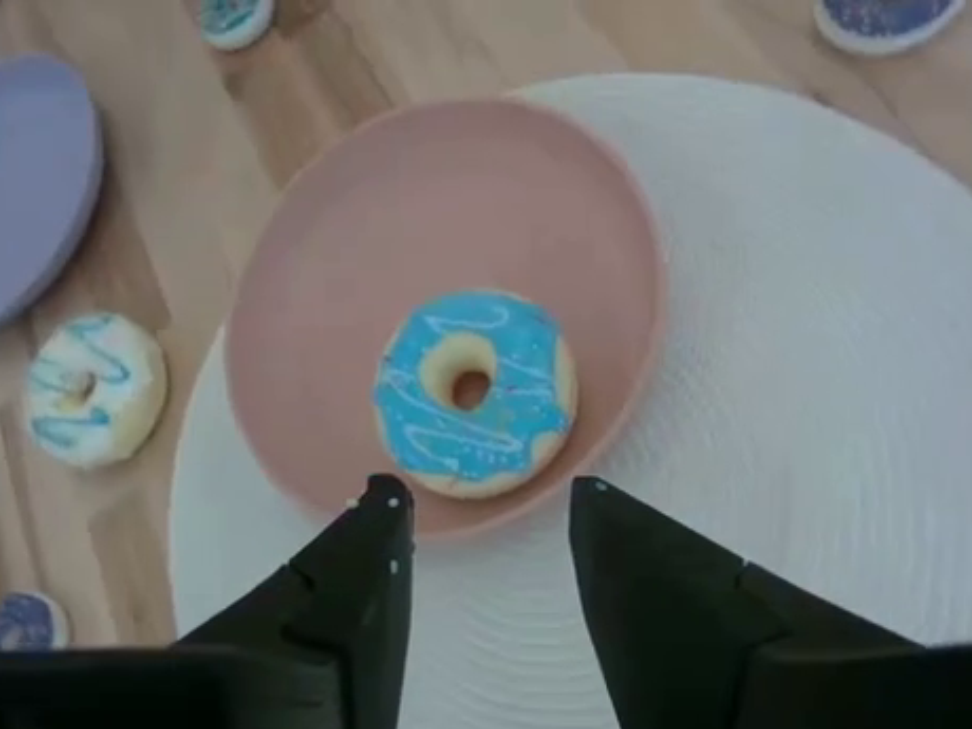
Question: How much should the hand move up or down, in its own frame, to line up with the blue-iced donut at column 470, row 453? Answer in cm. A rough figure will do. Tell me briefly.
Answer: Move the gripper 6 centimetres down.

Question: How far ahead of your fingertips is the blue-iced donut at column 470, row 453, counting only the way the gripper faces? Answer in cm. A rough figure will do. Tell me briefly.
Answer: 13 centimetres forward.

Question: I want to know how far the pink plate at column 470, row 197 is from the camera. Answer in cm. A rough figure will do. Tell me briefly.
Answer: 31 centimetres or so.

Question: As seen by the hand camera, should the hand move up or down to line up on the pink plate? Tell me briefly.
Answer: That's a move up.

